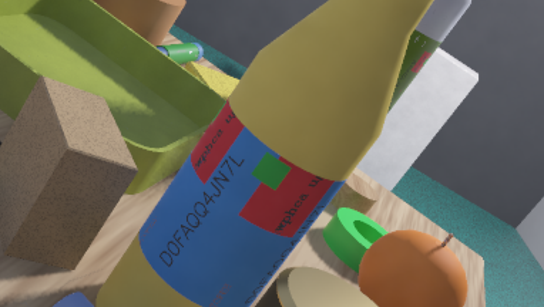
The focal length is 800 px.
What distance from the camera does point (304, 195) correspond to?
0.323 m

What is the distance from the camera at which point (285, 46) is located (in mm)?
318

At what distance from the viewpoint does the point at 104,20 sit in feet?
2.051

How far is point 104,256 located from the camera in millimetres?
402

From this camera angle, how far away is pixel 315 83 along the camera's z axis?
308mm

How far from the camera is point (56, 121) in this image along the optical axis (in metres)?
0.349

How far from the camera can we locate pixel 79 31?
24.91 inches

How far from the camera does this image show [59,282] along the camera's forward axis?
36.2 centimetres

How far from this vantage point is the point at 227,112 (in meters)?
0.329
